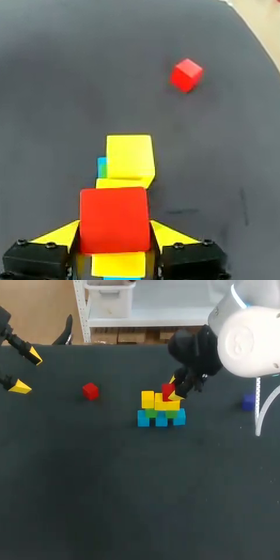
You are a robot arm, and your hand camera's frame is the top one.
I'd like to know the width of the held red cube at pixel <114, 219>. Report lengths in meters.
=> My estimate is 0.033 meters.
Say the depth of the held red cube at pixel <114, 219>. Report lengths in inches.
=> Its depth is about 4.0 inches.
